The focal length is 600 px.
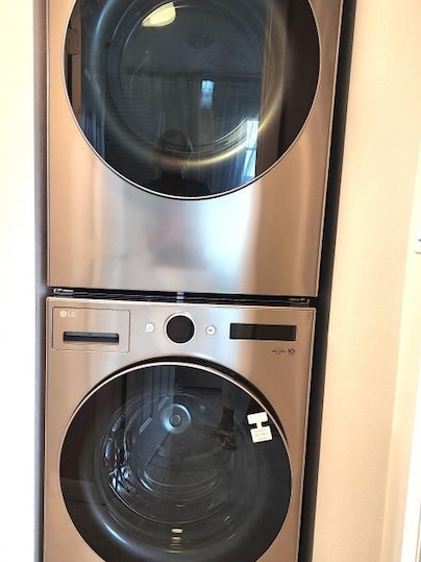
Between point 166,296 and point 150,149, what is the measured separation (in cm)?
34

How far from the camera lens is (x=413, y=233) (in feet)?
4.67

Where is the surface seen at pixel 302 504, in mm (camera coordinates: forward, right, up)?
(1566, 242, -587)

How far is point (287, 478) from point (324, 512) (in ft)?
0.55

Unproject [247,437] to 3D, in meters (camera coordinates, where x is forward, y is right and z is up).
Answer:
(1.41, 0.09, -0.37)

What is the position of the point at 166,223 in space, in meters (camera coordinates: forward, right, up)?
(1.37, -0.10, 0.13)

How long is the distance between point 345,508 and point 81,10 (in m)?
1.31

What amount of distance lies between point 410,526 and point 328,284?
1.88 feet

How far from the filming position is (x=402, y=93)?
1.40 m

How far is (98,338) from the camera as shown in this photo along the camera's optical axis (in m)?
1.38

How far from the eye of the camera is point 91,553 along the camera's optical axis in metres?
1.42

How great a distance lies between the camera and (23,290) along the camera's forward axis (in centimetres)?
141

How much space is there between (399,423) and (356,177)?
1.93 ft

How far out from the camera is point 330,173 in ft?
4.85

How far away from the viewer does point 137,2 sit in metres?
1.31

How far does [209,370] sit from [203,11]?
78 cm

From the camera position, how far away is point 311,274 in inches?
55.4

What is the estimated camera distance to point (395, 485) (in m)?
1.45
